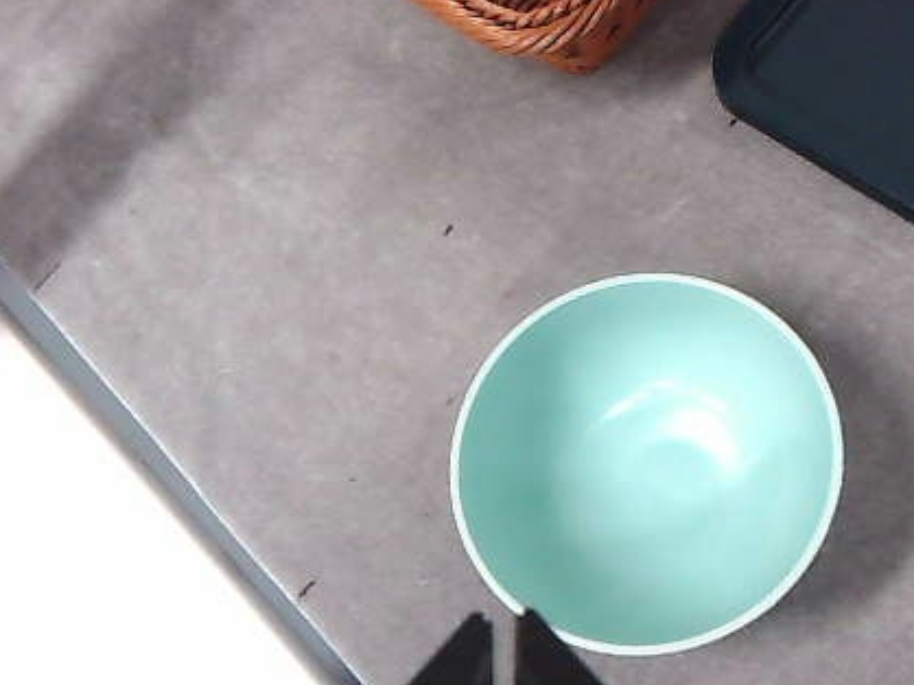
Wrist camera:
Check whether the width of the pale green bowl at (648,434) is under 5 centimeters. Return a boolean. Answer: False
